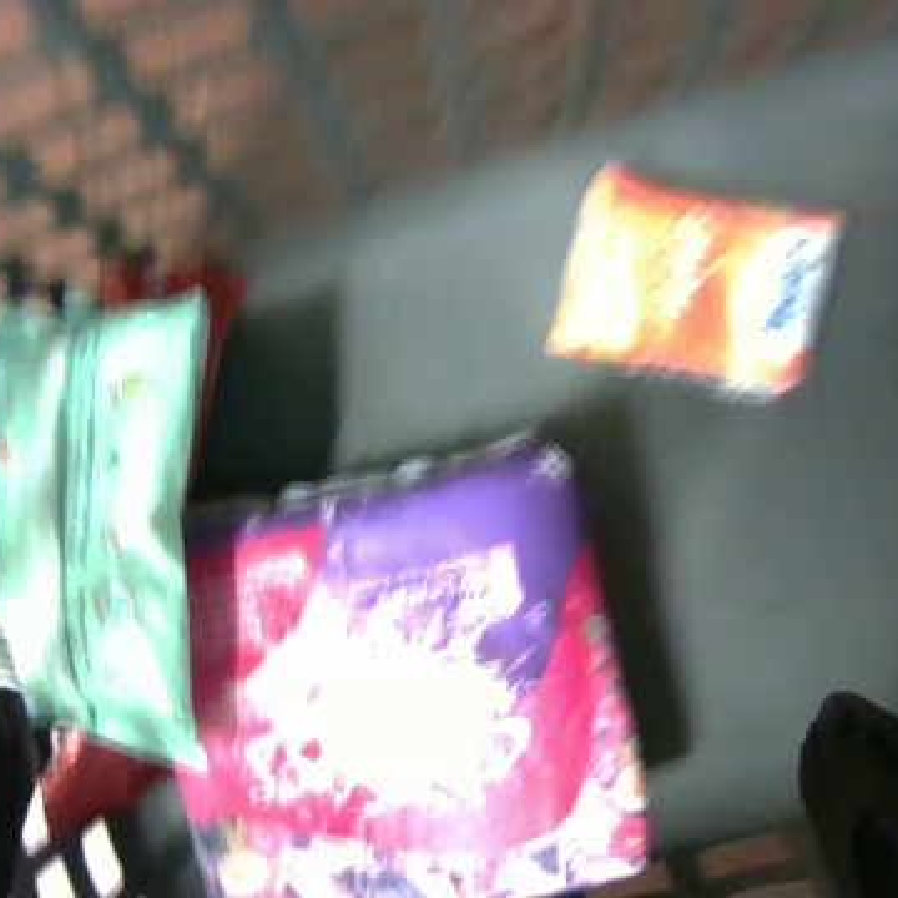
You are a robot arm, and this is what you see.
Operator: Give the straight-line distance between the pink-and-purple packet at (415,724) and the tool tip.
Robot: 13.3 cm
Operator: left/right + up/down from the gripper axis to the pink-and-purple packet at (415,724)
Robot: 0.1 cm right, 9.3 cm down
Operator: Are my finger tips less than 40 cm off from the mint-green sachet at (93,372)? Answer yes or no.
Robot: Yes
